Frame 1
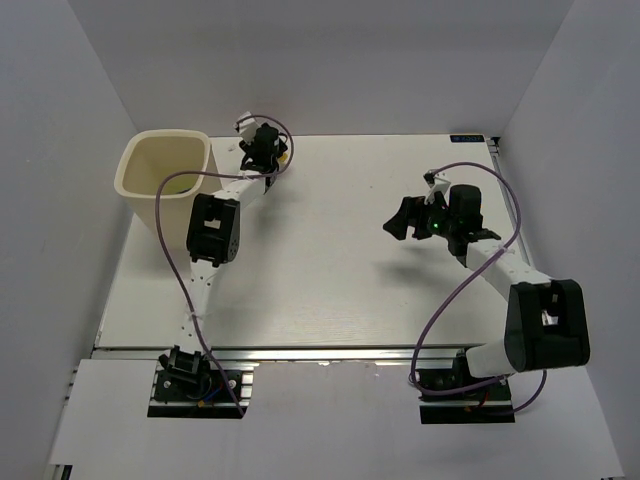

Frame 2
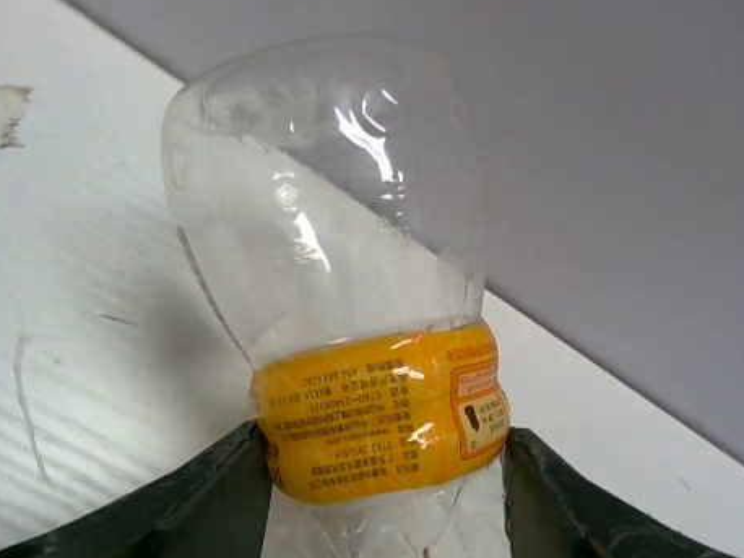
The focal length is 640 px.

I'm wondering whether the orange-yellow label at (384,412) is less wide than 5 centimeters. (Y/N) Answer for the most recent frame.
Y.
